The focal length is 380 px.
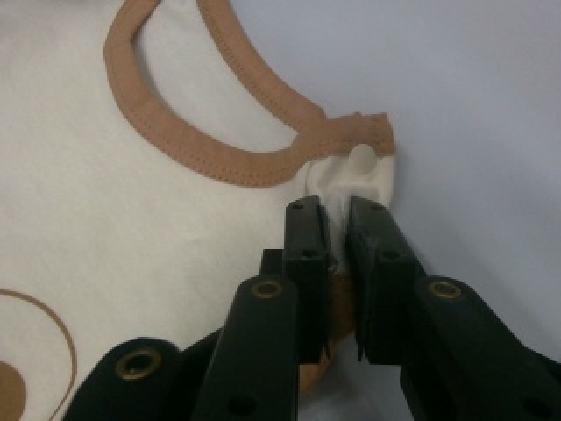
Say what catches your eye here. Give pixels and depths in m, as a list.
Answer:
- snap button (362, 158): 0.095 m

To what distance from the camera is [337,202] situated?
0.306ft

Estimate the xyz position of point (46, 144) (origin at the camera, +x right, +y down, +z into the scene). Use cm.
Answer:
(-7.8, -2.2, 13.0)

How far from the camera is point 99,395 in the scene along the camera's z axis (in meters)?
0.052

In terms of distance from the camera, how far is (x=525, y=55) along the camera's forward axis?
0.439ft

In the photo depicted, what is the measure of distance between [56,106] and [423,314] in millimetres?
136

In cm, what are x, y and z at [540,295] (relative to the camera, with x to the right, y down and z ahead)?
(7.2, 2.3, 10.1)

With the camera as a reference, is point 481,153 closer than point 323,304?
No

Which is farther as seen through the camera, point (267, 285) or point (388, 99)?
point (388, 99)

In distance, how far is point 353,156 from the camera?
0.095m

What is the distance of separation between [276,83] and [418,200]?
63 mm

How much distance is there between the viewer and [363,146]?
9.5cm

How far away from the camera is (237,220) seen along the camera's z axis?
9.5 cm

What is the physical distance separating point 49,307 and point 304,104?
9.7 cm

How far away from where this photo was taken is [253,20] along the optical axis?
14.7 cm

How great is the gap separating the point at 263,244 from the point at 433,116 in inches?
3.01

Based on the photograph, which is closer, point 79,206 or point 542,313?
point 542,313

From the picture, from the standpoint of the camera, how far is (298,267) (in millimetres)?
73
